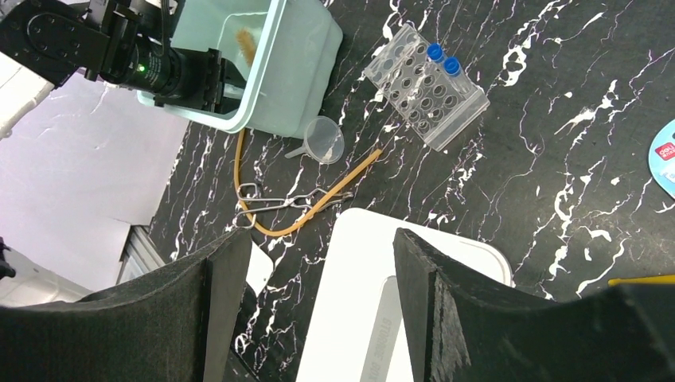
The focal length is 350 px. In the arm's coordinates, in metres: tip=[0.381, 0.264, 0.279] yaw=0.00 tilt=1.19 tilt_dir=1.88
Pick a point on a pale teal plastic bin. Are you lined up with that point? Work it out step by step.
Pale teal plastic bin: at (291, 25)
Where the gripper would land if lowered vertically: (476, 252)
Offset right in the picture: about -0.154 m
Offset up in the picture: about 0.261 m
Picture right, in the arm's axes = (cos(yaw), sin(yaw)) = (cos(0.00), sin(0.00)) = (1.000, 0.000)
Picture up, in the arm's axes = (-sin(yaw), cos(yaw)) = (0.000, 1.000)
Move = offset right * picture right + offset up * picture up = -0.154 * (1.000, 0.000) + 0.261 * (0.000, 1.000) = (-0.154, 0.261) m
New position = tip + move = (0.381, 0.264) + (-0.154, 0.261) = (0.227, 0.525) m
Distance to move = sqrt((-0.154)^2 + 0.261^2) = 0.303 m
Lined up (within 0.02 m)? 0.303 >= 0.02, so no
